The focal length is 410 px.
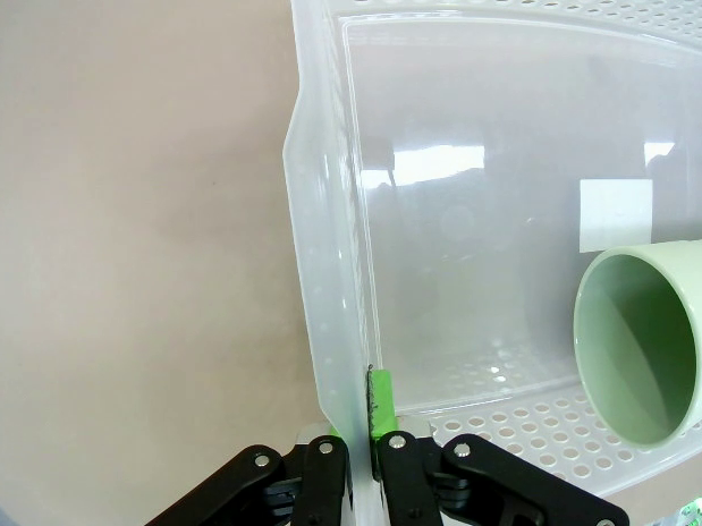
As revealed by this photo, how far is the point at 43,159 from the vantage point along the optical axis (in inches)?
7.47

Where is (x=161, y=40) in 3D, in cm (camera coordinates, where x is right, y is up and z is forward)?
(-9.6, 11.4, 17.3)

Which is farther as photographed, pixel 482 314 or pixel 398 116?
pixel 482 314

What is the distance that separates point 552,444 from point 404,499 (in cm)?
14.4

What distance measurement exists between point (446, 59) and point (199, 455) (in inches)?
10.43

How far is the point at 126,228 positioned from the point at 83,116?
7.0 cm

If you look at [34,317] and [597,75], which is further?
[34,317]

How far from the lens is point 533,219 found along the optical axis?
0.189m

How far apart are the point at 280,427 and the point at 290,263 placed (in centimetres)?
9.8

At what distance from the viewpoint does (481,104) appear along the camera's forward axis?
0.577 ft

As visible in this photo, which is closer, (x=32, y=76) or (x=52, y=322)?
(x=32, y=76)

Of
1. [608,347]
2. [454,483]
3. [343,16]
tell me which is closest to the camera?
[454,483]

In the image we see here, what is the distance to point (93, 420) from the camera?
0.231m

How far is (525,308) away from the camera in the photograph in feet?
0.673

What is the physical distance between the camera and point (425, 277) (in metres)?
0.199

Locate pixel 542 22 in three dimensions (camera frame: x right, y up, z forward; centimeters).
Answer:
(9.5, 11.9, 16.3)

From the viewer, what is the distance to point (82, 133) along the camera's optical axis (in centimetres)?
18.5

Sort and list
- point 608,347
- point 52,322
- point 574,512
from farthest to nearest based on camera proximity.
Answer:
1. point 52,322
2. point 608,347
3. point 574,512

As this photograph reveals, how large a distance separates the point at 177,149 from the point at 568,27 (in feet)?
0.680

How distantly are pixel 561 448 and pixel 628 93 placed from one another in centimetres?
18.9

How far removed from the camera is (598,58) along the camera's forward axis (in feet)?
0.546

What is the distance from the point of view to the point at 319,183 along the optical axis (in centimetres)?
9.7

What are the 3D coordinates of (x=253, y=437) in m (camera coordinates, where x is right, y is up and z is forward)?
(-0.058, -0.103, 0.224)
